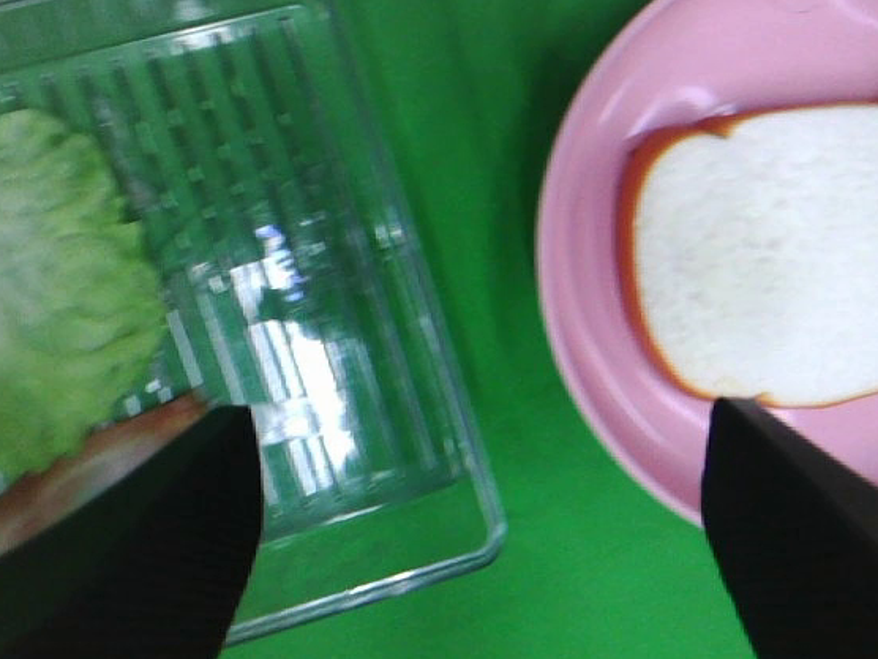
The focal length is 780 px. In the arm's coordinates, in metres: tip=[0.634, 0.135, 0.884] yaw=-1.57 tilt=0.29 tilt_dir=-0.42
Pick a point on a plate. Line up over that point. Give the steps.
Plate: pixel (825, 15)
Going straight down, the gripper lands at: (418, 302)
Offset right in the picture ≈ 0.137 m
Offset up in the picture ≈ 0.101 m
Picture right, in the arm's axes = (cos(yaw), sin(yaw)) = (cos(-1.57), sin(-1.57)) = (0.001, -1.000)
Picture up, in the arm's axes = (-sin(yaw), cos(yaw)) = (1.000, 0.001)
Move = offset right × picture right + offset up × picture up = 0.137 × (0.001, -1.000) + 0.101 × (1.000, 0.001) = (0.101, -0.137) m
New position = tip + move = (0.634, 0.135) + (0.101, -0.137) = (0.735, -0.002) m
Distance to move = √(0.101² + (-0.137)²) = 0.170 m
Lined up before the move (within 0.02 m)? 0.170 ≥ 0.02, so no
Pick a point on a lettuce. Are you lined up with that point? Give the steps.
Lettuce: pixel (70, 310)
Going straight down, the gripper lands at: (418, 302)
Offset right in the picture ≈ -0.109 m
Offset up in the picture ≈ -0.001 m
Picture right, in the arm's axes = (cos(yaw), sin(yaw)) = (cos(-1.57), sin(-1.57)) = (0.001, -1.000)
Picture up, in the arm's axes = (-sin(yaw), cos(yaw)) = (1.000, 0.001)
Move = offset right × picture right + offset up × picture up = -0.109 × (0.001, -1.000) + (-0.001) × (1.000, 0.001) = (-0.001, 0.109) m
New position = tip + move = (0.634, 0.135) + (-0.001, 0.109) = (0.633, 0.244) m
Distance to move = √((-0.001)² + 0.109²) = 0.109 m
Lined up (within 0.02 m)? 0.109 ≥ 0.02, so no
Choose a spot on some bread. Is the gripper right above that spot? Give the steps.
Bread: pixel (804, 247)
Going straight down, the gripper lands at: (418, 302)
Offset right in the picture ≈ 0.125 m
Offset up in the picture ≈ 0.022 m
Picture right, in the arm's axes = (cos(yaw), sin(yaw)) = (cos(-1.57), sin(-1.57)) = (0.001, -1.000)
Picture up, in the arm's axes = (-sin(yaw), cos(yaw)) = (1.000, 0.001)
Move = offset right × picture right + offset up × picture up = 0.125 × (0.001, -1.000) + 0.022 × (1.000, 0.001) = (0.022, -0.125) m
New position = tip + move = (0.634, 0.135) + (0.022, -0.125) = (0.656, 0.010) m
Distance to move = √(0.022² + (-0.125)²) = 0.127 m
Lined up (within 0.02 m)? 0.127 ≥ 0.02, so no
